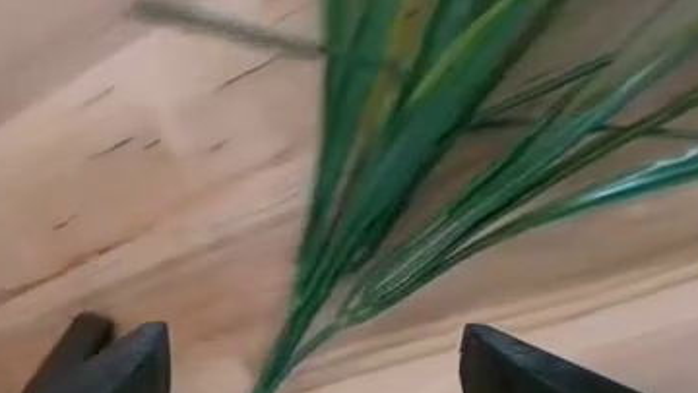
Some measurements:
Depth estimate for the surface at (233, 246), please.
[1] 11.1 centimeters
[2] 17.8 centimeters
[2] 17.8 centimeters

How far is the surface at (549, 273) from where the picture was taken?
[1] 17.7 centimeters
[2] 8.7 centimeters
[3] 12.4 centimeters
[1] 17.7 centimeters

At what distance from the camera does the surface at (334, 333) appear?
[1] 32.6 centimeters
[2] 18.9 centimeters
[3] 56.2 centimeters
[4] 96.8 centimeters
[2] 18.9 centimeters

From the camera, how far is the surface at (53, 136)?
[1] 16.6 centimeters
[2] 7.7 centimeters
[1] 16.6 centimeters

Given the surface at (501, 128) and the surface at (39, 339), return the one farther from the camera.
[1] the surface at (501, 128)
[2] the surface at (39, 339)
[2] the surface at (39, 339)

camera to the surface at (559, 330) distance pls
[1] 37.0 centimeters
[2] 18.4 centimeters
[2] 18.4 centimeters

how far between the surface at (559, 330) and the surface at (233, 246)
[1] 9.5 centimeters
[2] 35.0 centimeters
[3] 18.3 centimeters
[1] 9.5 centimeters

